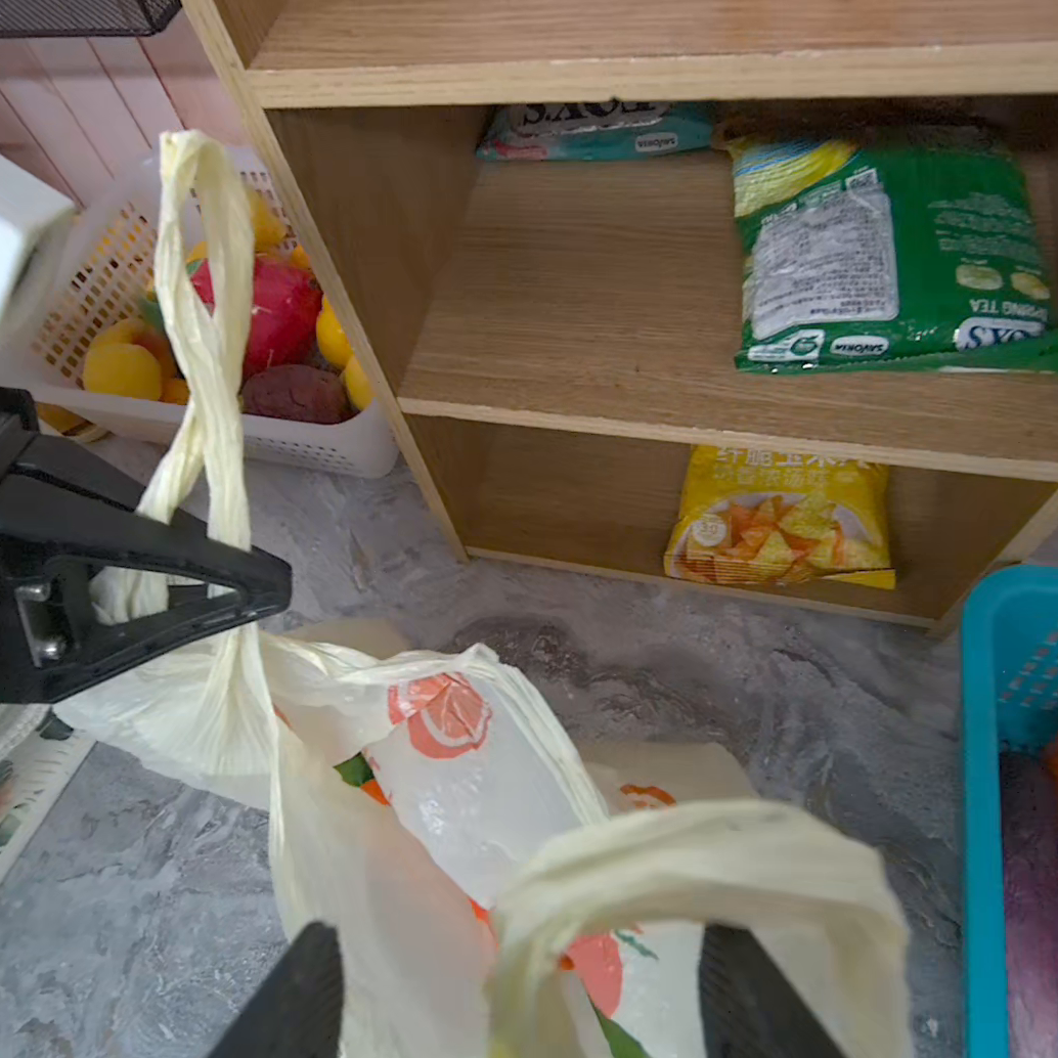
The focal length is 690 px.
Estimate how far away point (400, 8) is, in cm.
21.9
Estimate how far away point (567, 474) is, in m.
0.497
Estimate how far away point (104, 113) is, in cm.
64.0
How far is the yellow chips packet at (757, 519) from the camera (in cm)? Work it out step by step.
True size ~ 12.3 cm
Endpoints: (678, 512), (887, 531)
Size in the image = sqrt((887 - 678)**2 + (531 - 512)**2) = 210 px
Distance = focal length * true size / size in the image = 690 * 12.3 / 210 = 40.4 cm
